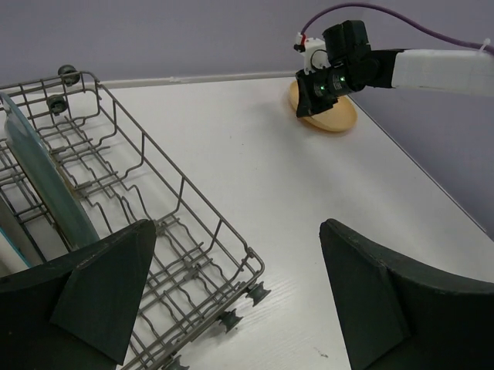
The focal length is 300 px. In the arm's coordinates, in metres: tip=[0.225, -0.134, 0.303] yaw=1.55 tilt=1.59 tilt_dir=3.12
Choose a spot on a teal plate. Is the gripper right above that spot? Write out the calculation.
Teal plate: at (52, 186)
Going straight down, the gripper lands at: (188, 335)
Gap right in the image ≈ -0.144 m
Gap up in the image ≈ 0.091 m
Image right, in the arm's axes = (cos(yaw), sin(yaw)) = (cos(1.55), sin(1.55)) = (0.021, 1.000)
Image up, in the arm's axes = (-sin(yaw), cos(yaw)) = (-1.000, 0.021)
Move = gap right · image right + gap up · image up = -0.144 · (0.021, 1.000) + 0.091 · (-1.000, 0.021) = (-0.094, -0.142) m
Target = tip + move = (0.225, -0.134) + (-0.094, -0.142) = (0.131, -0.276) m
Length of the move = √((-0.094)² + (-0.142)²) = 0.170 m
Lined up (within 0.02 m)? 0.170 ≥ 0.02, so no
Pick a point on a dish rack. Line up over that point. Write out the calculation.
Dish rack: at (122, 176)
Going straight down, the gripper lands at: (188, 335)
Gap right in the image ≈ -0.132 m
Gap up in the image ≈ 0.252 m
Image right, in the arm's axes = (cos(yaw), sin(yaw)) = (cos(1.55), sin(1.55)) = (0.021, 1.000)
Image up, in the arm's axes = (-sin(yaw), cos(yaw)) = (-1.000, 0.021)
Move = gap right · image right + gap up · image up = -0.132 · (0.021, 1.000) + 0.252 · (-1.000, 0.021) = (-0.255, -0.127) m
Target = tip + move = (0.225, -0.134) + (-0.255, -0.127) = (-0.030, -0.261) m
Length of the move = √((-0.255)² + (-0.127)²) = 0.285 m
Lined up before moving (within 0.02 m)? 0.285 ≥ 0.02, so no
